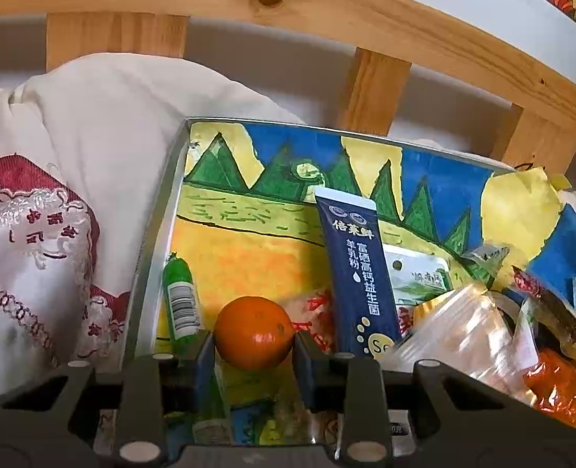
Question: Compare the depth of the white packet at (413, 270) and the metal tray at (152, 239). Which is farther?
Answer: the white packet

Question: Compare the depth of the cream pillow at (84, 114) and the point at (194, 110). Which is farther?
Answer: the point at (194, 110)

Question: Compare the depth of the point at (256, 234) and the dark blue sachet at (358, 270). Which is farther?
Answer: the point at (256, 234)

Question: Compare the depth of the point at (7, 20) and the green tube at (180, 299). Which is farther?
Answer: the point at (7, 20)

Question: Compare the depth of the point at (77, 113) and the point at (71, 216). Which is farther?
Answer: the point at (77, 113)

